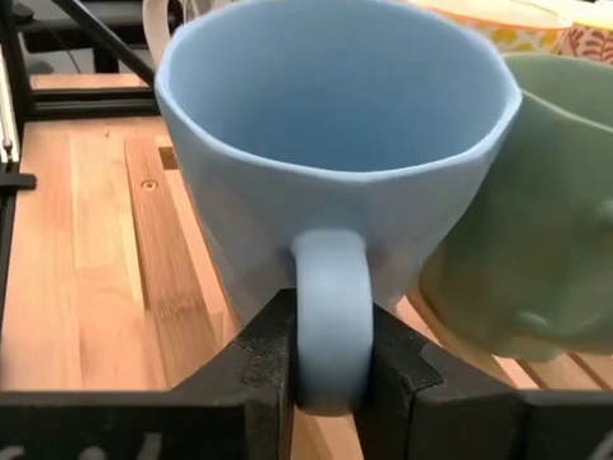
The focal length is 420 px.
<question>Estimate the camera's range to the green mug @ (567, 219). Report lengths in inches. Answer in JSON.</question>
<answer>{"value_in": 4.9}</answer>
<question>How much further from the camera does the point at (63, 196) appear to be than the point at (543, 77) in inches? Answer in JSON.</question>
<answer>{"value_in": 11.6}</answer>
<question>Out of the blue mug @ (337, 141) and the point at (58, 123), which is closer in? Answer in JSON.</question>
<answer>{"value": "blue mug @ (337, 141)"}</answer>
<question>Check whether the point at (45, 337) lies at a greater depth than the point at (270, 429). Answer in JSON.</question>
<answer>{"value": true}</answer>
<question>In this picture, how far from the camera is the point at (611, 185) in inches? Answer in JSON.</question>
<answer>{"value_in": 4.6}</answer>
<question>I'd like the distance from the camera to the point at (198, 263). Report lengths in inches. Answer in JSON.</question>
<answer>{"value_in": 7.3}</answer>
<question>Give the 3D distance separating the blue mug @ (337, 141) and the point at (58, 123). Report lengths in inches. Answer in JSON.</question>
<answer>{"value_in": 22.8}</answer>
